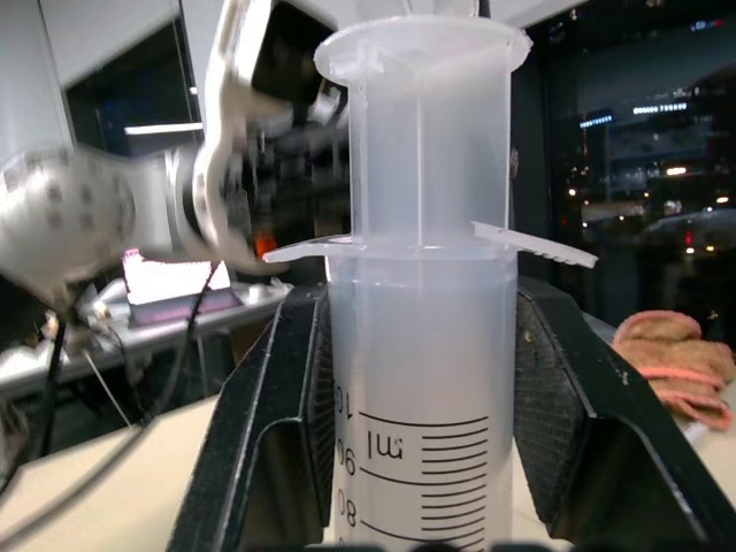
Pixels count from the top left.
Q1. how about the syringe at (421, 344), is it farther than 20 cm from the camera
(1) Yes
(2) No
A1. 2

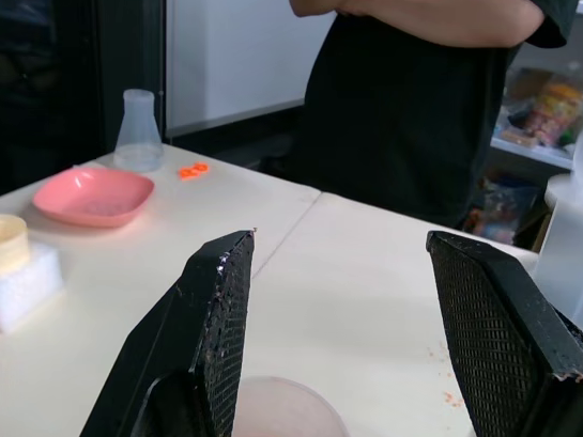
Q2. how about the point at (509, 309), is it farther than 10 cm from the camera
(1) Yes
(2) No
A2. 2

